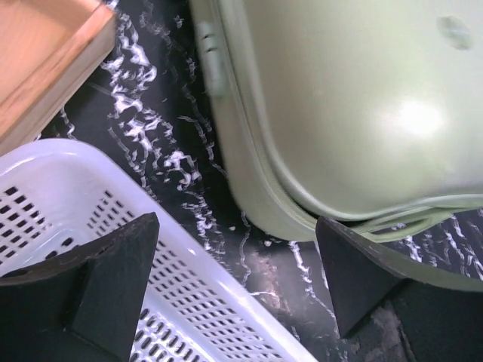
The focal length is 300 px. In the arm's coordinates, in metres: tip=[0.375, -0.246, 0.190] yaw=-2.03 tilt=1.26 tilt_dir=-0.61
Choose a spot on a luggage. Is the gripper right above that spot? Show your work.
Luggage: pixel (348, 105)
Going straight down, the gripper lands at: (196, 242)
Offset right in the picture ≈ 0.062 m
Offset up in the picture ≈ 0.075 m
Picture right, in the arm's axes = (cos(yaw), sin(yaw)) = (cos(-2.03), sin(-2.03)) = (-0.443, -0.896)
Picture up, in the arm's axes = (-sin(yaw), cos(yaw)) = (0.896, -0.443)
Move = offset right * picture right + offset up * picture up = 0.062 * (-0.443, -0.896) + 0.075 * (0.896, -0.443) = (0.040, -0.089) m
Target = tip + move = (0.375, -0.246) + (0.040, -0.089) = (0.415, -0.335) m
Length of the move = sqrt(0.040^2 + (-0.089)^2) = 0.098 m
Lined up (within 0.02 m)? 0.098 >= 0.02, so no
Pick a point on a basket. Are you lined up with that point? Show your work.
Basket: pixel (66, 195)
Going straight down, the gripper lands at: (196, 242)
Offset right in the picture ≈ -0.091 m
Offset up in the picture ≈ 0.032 m
Picture right, in the arm's axes = (cos(yaw), sin(yaw)) = (cos(-2.03), sin(-2.03)) = (-0.443, -0.896)
Picture up, in the arm's axes = (-sin(yaw), cos(yaw)) = (0.896, -0.443)
Move = offset right * picture right + offset up * picture up = -0.091 * (-0.443, -0.896) + 0.032 * (0.896, -0.443) = (0.069, 0.067) m
Target = tip + move = (0.375, -0.246) + (0.069, 0.067) = (0.444, -0.179) m
Length of the move = sqrt(0.069^2 + 0.067^2) = 0.096 m
Lined up (within 0.02 m)? 0.096 >= 0.02, so no
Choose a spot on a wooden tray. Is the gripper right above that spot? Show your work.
Wooden tray: pixel (54, 41)
Going straight down, the gripper lands at: (196, 242)
Offset right in the picture ≈ -0.139 m
Offset up in the picture ≈ 0.209 m
Picture right, in the arm's axes = (cos(yaw), sin(yaw)) = (cos(-2.03), sin(-2.03)) = (-0.443, -0.896)
Picture up, in the arm's axes = (-sin(yaw), cos(yaw)) = (0.896, -0.443)
Move = offset right * picture right + offset up * picture up = -0.139 * (-0.443, -0.896) + 0.209 * (0.896, -0.443) = (0.249, 0.032) m
Target = tip + move = (0.375, -0.246) + (0.249, 0.032) = (0.624, -0.214) m
Length of the move = sqrt(0.249^2 + 0.032^2) = 0.251 m
Lined up (within 0.02 m)? 0.251 >= 0.02, so no
